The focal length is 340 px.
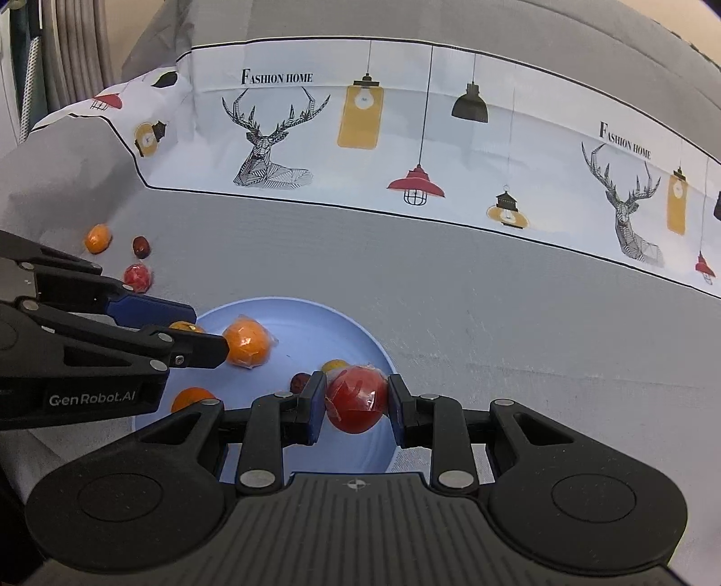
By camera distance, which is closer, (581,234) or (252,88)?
(581,234)

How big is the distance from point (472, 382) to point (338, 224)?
0.25m

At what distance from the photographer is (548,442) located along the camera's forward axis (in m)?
0.07

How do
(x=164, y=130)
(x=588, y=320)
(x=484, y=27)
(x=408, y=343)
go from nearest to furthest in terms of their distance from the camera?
(x=408, y=343) → (x=588, y=320) → (x=484, y=27) → (x=164, y=130)

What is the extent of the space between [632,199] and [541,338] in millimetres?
384

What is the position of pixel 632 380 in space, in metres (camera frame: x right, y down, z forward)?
(0.286, 0.082, 0.256)

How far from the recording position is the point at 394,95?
44.7 centimetres

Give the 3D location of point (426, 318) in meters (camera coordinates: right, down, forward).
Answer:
(0.064, 0.015, 0.309)

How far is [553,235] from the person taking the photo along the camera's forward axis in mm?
416

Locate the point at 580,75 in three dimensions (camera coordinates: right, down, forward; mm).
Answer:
(366, -373, 366)

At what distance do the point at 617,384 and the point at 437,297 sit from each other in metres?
0.21

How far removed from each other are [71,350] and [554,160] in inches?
23.05

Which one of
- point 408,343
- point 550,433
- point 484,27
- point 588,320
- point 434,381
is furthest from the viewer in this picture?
point 484,27

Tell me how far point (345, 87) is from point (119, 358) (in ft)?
1.69

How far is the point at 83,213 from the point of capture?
33.3 centimetres

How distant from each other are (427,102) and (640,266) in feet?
1.39

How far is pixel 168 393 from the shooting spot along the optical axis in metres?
0.23

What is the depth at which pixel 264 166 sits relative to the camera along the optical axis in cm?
48.4

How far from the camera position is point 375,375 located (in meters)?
0.14

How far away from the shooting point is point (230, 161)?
492mm

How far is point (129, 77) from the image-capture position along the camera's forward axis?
1.709 ft

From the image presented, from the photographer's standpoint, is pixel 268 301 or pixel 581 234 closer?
pixel 268 301

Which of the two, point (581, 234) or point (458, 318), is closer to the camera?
point (458, 318)
